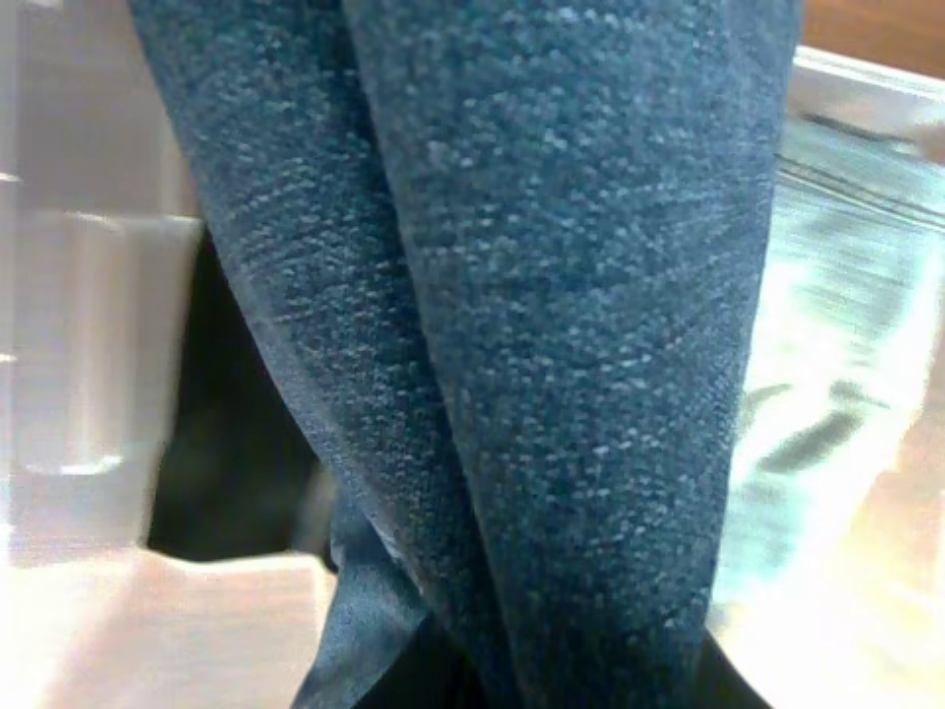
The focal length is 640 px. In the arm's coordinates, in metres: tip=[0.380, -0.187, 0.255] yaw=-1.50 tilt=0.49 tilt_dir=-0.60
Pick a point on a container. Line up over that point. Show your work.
Container: at (109, 627)
Where the gripper would land: (410, 381)
Error right in the image ≈ -0.147 m
Error up in the image ≈ -0.119 m
Image right, in the arm's axes = (cos(yaw), sin(yaw)) = (cos(-1.50), sin(-1.50)) = (0.071, -0.997)
Image up, in the arm's axes = (-sin(yaw), cos(yaw)) = (0.997, 0.071)
Move = error right * image right + error up * image up = -0.147 * (0.071, -0.997) + (-0.119) * (0.997, 0.071) = (-0.129, 0.138) m
Goal = tip + move = (0.380, -0.187) + (-0.129, 0.138) = (0.251, -0.049) m
Length of the move = sqrt((-0.129)^2 + 0.138^2) = 0.189 m
Lined up to begin with (within 0.02 m)? 0.189 >= 0.02, so no
